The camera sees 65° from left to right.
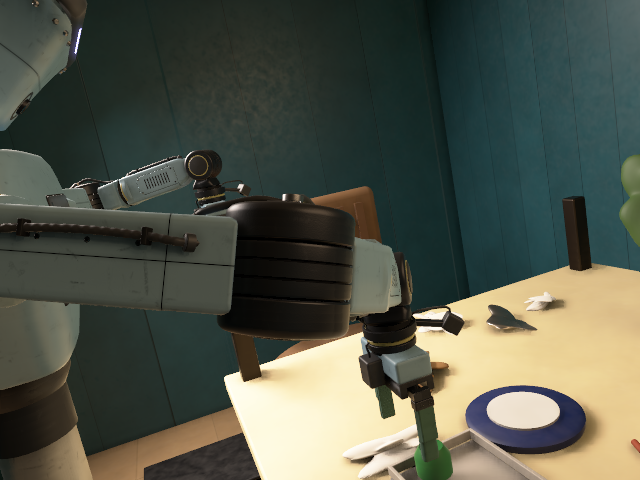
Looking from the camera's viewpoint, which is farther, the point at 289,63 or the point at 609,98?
the point at 289,63

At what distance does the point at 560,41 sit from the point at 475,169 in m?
0.99

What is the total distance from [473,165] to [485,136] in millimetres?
235

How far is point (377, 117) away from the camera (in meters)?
3.31

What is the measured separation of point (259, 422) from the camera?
4.238ft

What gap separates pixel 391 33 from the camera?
10.761 ft

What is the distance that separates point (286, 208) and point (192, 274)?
76 mm

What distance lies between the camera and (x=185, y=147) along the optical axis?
9.643 feet

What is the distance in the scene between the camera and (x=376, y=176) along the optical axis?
10.997ft

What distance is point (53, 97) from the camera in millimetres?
2694

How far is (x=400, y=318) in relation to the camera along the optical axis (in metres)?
0.63

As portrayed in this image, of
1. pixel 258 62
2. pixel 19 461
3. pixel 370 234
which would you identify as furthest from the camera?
pixel 258 62

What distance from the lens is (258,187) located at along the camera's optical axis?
10.181ft

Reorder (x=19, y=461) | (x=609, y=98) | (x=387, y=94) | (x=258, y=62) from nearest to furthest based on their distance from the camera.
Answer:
(x=19, y=461) → (x=609, y=98) → (x=258, y=62) → (x=387, y=94)

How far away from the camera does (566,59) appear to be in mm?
2381

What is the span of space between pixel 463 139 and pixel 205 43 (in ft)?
5.61

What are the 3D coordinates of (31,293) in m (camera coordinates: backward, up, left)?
(-0.340, -0.036, 0.195)

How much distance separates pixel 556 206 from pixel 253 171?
5.677ft

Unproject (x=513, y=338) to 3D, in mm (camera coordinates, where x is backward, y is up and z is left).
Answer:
(-1482, -290, -571)

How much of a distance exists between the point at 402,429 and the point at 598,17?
2.01 meters

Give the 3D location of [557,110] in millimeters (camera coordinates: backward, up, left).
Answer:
(-2504, 645, -1183)

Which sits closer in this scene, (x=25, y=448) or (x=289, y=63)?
(x=25, y=448)

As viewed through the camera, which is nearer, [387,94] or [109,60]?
[109,60]
